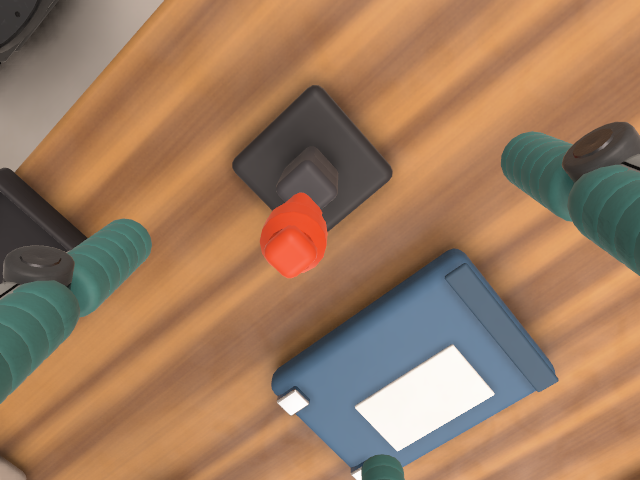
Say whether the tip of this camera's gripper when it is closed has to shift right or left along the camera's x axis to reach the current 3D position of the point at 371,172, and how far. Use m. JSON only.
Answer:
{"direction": "right", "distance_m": 0.026}

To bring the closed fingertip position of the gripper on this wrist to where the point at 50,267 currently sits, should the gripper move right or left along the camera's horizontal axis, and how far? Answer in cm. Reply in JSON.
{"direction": "left", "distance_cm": 7.1}

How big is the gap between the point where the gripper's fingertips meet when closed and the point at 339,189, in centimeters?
17.3

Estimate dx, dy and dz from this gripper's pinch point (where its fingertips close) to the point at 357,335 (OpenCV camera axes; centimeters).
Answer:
(2.0, 4.8, 19.6)

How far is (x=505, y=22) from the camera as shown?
1.004 feet

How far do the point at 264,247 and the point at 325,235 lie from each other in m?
0.03

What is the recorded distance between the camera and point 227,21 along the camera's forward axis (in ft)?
1.03

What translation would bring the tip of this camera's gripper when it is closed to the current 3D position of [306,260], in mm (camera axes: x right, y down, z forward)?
(-13, -13, 29)

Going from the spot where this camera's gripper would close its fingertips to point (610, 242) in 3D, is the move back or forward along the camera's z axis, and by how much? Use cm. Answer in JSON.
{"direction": "back", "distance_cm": 7.8}

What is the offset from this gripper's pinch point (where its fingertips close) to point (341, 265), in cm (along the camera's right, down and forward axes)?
(0.8, -0.2, 20.4)

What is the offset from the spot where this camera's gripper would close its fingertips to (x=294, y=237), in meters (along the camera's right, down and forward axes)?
(-0.017, -0.022, 0.027)

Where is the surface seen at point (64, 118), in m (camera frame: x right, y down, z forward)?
(-0.174, -0.083, 0.341)

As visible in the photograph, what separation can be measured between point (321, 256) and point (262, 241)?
25 millimetres

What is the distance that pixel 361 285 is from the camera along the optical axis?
375 millimetres

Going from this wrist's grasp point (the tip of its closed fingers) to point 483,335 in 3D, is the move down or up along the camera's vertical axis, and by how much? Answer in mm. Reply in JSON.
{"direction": "down", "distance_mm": 47}

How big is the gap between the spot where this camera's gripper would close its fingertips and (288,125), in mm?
180

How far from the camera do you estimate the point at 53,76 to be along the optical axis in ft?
3.45

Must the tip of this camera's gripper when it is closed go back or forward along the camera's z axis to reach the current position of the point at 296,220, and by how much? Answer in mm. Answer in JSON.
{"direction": "forward", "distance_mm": 35}

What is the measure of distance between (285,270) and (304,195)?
0.177 feet

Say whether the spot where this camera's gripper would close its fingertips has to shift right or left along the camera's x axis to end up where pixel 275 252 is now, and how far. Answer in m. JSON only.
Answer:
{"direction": "left", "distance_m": 0.025}
